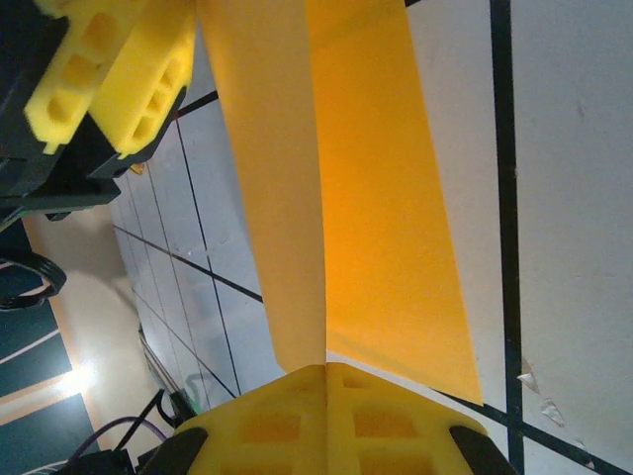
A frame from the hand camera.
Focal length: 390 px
The surface at <319, 219> is how far from the camera? Tell me briefly.
Answer:
About 134 millimeters.
The surface at <587, 253> further away than the surface at <68, 203>?
Answer:
no
I want to know how far the surface at <345, 147> is from the camera. Tell me briefly.
Answer:
115 millimeters, roughly.
At what distance from the camera does the surface at <474, 48> appear? Tell me briefly.
Answer:
About 77 millimeters.
Is the surface at <248, 280> nearer to the point the photo was taken from than the surface at <354, 374>?
Answer:
no
